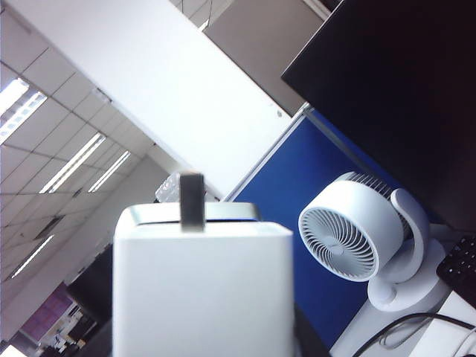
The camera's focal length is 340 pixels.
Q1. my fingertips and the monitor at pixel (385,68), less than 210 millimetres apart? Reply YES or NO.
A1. NO

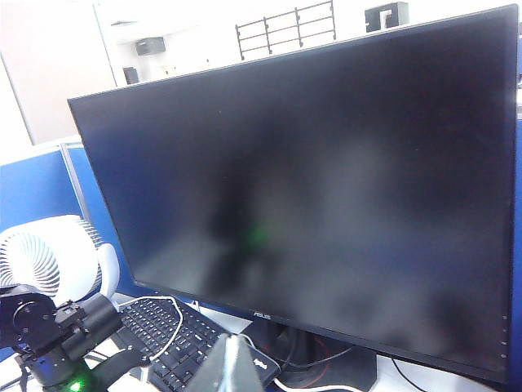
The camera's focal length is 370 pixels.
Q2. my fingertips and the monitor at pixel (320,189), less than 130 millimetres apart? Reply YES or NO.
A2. NO

